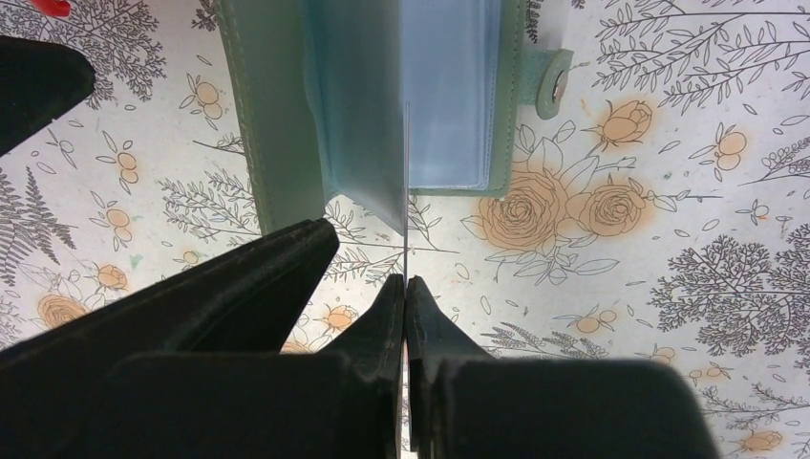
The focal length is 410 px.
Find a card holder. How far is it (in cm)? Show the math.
Pixel: (332, 61)
Endpoints: (239, 116), (513, 116)
Size in the image = 513 - 239 = 274 px
Actual size ≈ 10.6 cm
Distance = focal length × actual size / size in the image = 410 × 10.6 / 274 = 15.9 cm
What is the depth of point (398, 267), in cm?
21.7
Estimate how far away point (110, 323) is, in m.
0.05
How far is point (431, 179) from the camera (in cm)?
18.5
